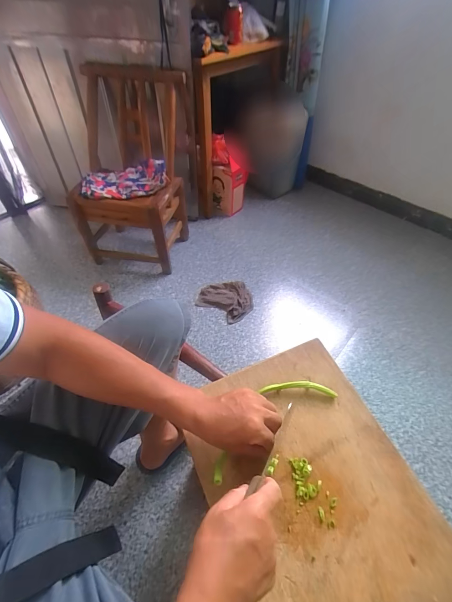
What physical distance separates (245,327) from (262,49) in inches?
43.68

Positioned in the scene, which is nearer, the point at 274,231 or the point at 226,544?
the point at 226,544

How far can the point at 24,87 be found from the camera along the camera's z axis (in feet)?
3.527

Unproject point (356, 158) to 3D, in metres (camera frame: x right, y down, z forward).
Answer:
(0.676, -0.740, 1.545)

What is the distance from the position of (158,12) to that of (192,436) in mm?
1128

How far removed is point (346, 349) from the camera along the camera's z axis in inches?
40.88

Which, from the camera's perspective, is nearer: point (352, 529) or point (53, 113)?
point (352, 529)

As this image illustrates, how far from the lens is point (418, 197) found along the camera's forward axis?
1552 mm

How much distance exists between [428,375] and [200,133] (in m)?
1.296

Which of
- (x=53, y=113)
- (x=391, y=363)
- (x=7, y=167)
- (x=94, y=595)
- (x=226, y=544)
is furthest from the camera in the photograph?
(x=7, y=167)

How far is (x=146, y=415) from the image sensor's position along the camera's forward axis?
0.491 meters

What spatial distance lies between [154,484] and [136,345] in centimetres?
51.3

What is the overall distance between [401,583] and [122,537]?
1.897ft

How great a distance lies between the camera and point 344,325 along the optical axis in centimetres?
110.6

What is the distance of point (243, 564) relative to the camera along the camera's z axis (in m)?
0.284

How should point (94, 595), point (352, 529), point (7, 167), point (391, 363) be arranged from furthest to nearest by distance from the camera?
point (7, 167)
point (391, 363)
point (352, 529)
point (94, 595)

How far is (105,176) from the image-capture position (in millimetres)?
1052

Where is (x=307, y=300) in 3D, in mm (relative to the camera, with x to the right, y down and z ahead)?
(322, -1, 1174)

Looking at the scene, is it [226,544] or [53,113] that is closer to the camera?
[226,544]

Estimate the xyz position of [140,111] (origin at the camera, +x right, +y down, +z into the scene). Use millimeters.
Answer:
(-287, -637, 1001)

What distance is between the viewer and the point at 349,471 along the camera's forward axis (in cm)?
45.1

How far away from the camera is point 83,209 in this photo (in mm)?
1056

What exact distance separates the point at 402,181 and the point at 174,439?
1.614 m
